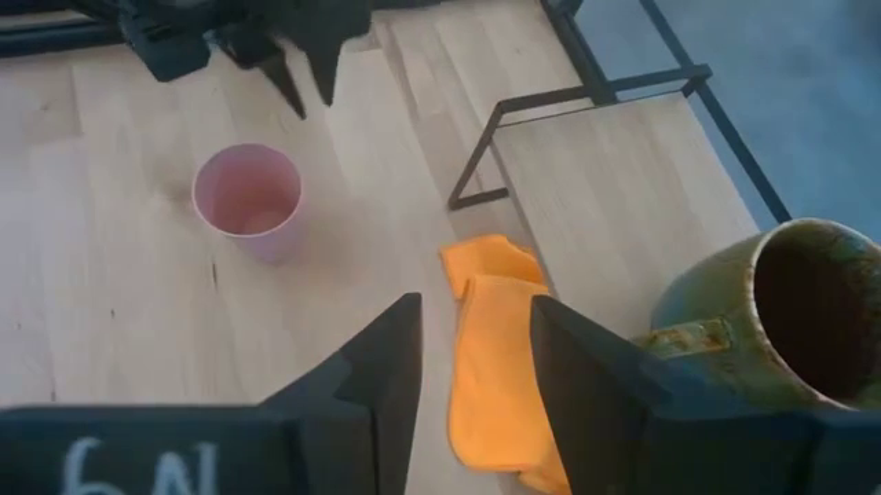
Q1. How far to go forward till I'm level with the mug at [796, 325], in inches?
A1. ~6.0 in

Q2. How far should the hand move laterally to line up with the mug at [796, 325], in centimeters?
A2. right: 21.5 cm

